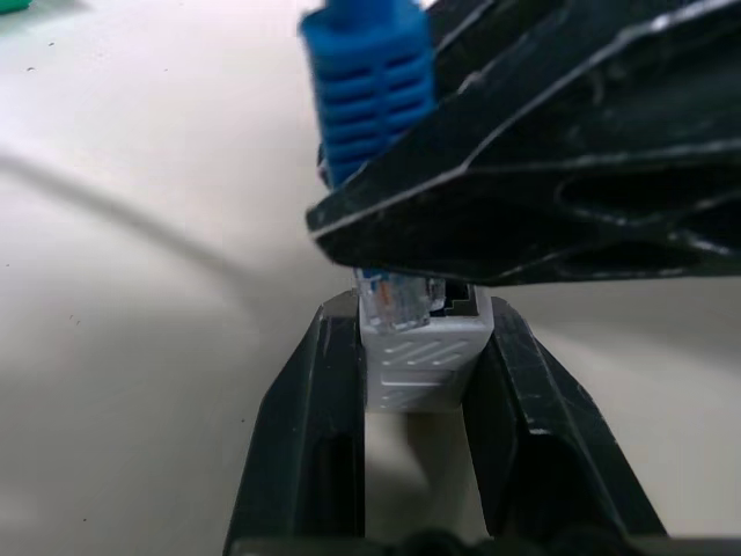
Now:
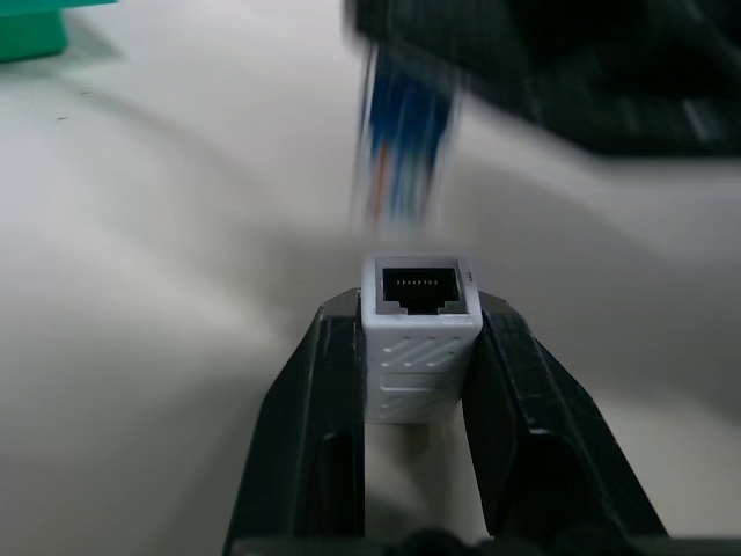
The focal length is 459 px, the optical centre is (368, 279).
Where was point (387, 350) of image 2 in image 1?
moved
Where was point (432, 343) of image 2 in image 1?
moved
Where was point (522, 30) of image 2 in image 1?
on the gripper
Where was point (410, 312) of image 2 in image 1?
moved
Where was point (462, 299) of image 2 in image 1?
on the gripper
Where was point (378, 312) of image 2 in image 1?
moved
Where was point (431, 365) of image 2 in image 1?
moved
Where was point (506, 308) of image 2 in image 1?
on the gripper
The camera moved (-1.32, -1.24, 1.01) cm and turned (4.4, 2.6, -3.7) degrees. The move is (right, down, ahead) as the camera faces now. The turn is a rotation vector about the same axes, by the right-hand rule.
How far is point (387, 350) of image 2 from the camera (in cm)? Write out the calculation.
In image 1: it moved, so can't triangulate
Depth ~ 8.0 cm
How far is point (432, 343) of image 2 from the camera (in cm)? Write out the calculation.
In image 1: it moved, so can't triangulate
Depth ~ 7.8 cm
